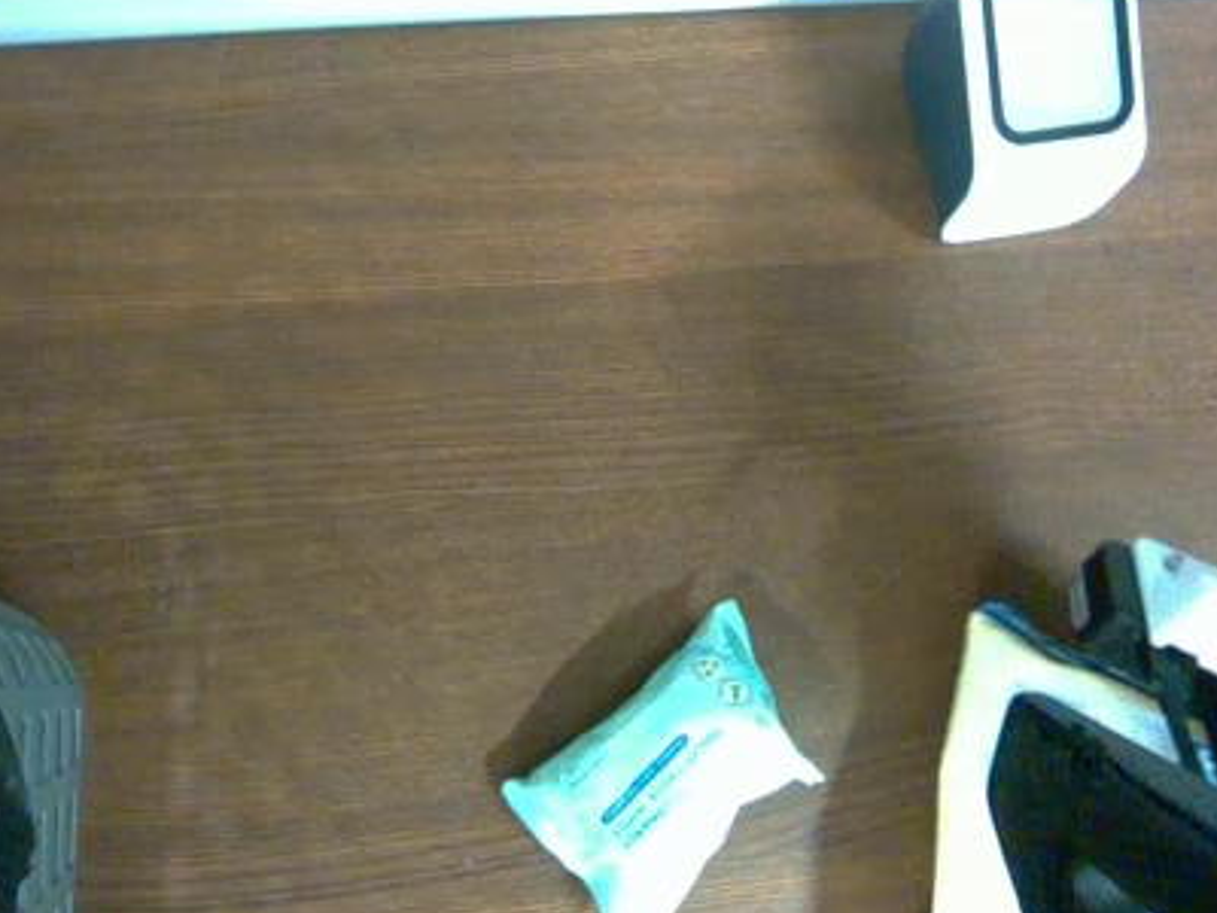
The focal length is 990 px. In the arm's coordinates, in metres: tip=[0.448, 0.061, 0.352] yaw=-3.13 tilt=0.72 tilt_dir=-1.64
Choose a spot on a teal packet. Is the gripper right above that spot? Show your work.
Teal packet: at (628, 804)
Spot straight below the gripper: (453, 690)
Offset right in the image ≈ 0.074 m
Offset up in the image ≈ -0.046 m
Image right, in the arm's axes = (cos(yaw), sin(yaw)) = (cos(-3.13), sin(-3.13)) = (-1.000, -0.012)
Image up, in the arm's axes = (-sin(yaw), cos(yaw)) = (0.012, -1.000)
Move = offset right * image right + offset up * image up = 0.074 * (-1.000, -0.012) + (-0.046) * (0.012, -1.000) = (-0.075, 0.045) m
Target = tip + move = (0.448, 0.061) + (-0.075, 0.045) = (0.373, 0.106) m
Length of the move = sqrt((-0.075)^2 + 0.045^2) = 0.087 m
Lined up (within 0.02 m)? 0.087 >= 0.02, so no
